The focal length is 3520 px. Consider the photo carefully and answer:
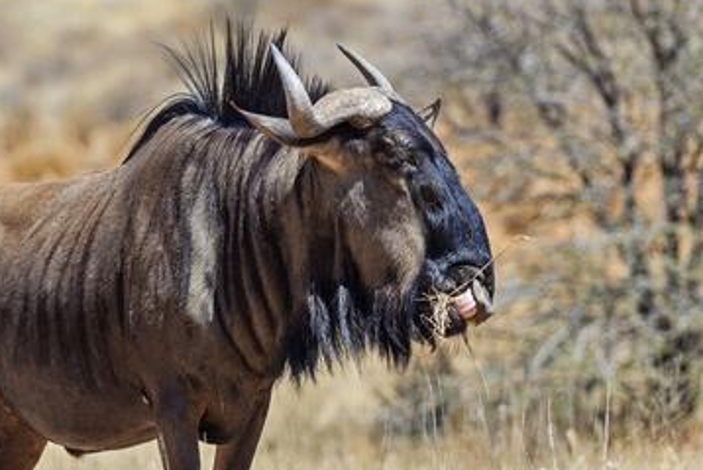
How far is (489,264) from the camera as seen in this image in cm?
993

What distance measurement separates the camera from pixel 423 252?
32.9 feet

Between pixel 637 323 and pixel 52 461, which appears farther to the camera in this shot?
pixel 637 323

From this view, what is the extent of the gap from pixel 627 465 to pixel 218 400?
6.05 feet

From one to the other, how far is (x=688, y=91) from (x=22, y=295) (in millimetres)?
12358

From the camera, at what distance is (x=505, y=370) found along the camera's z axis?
23938 millimetres

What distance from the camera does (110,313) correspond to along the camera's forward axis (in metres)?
11.3

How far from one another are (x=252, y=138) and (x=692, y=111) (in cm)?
1278

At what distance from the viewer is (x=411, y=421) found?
73.8ft

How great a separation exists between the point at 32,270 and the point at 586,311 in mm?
12595

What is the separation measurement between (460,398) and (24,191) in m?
11.1

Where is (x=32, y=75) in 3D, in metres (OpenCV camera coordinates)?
(-5.38, -2.68, 59.27)

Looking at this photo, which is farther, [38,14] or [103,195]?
[38,14]

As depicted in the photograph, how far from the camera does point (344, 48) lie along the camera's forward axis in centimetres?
1088

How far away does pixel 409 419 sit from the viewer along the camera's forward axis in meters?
21.8

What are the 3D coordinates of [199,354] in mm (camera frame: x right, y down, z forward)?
(-462, 364, 10667)

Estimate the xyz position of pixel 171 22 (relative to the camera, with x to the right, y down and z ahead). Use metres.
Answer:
(-3.24, -3.83, 63.53)

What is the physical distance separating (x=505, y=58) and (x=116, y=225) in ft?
44.5

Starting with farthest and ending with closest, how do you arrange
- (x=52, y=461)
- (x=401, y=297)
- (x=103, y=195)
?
(x=52, y=461), (x=103, y=195), (x=401, y=297)

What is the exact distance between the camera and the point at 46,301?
464 inches

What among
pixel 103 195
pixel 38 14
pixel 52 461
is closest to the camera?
pixel 103 195

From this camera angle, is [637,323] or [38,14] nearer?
[637,323]

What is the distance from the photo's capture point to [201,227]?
431 inches
